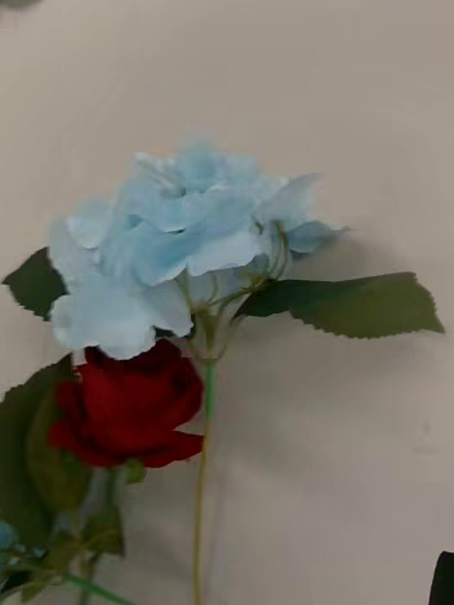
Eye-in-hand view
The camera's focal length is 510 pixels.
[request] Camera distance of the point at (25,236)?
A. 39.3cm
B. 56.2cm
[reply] A
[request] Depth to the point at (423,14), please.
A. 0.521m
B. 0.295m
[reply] B
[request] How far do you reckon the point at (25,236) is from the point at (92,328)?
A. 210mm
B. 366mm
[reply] A
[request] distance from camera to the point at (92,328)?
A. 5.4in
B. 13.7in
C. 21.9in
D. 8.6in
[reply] D
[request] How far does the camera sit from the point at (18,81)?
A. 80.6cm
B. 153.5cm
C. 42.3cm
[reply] C
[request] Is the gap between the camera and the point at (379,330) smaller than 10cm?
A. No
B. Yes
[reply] A
